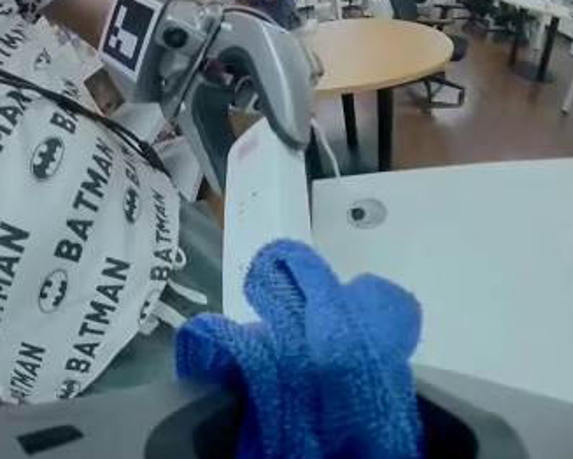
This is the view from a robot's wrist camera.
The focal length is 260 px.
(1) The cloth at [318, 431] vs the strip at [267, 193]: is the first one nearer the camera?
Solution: yes
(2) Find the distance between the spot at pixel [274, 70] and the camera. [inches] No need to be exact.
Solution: around 6 inches
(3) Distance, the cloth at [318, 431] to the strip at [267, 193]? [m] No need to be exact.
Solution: around 0.12 metres
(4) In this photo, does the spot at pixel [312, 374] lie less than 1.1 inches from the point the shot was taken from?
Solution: no
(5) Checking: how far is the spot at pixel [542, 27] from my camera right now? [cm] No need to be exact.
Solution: around 188 centimetres
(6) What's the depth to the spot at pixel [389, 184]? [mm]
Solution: around 437 millimetres
